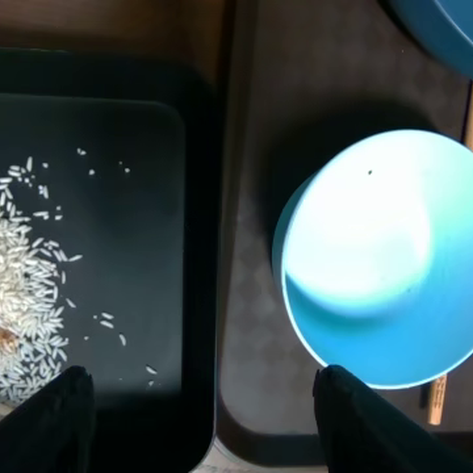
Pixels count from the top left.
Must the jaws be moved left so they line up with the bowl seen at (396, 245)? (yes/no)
no

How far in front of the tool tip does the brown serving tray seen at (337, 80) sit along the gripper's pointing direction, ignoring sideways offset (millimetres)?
171 mm

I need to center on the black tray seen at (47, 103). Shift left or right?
left

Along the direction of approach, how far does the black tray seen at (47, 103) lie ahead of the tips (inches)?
5.4 in

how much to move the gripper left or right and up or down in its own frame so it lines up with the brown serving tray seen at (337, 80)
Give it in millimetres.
right: 73 mm / up: 47 mm

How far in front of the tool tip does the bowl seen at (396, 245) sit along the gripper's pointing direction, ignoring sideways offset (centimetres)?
14.6 cm

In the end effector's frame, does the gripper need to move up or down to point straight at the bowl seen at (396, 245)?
down

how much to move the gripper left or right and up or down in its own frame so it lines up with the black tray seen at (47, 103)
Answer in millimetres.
left: 72 mm / up: 41 mm

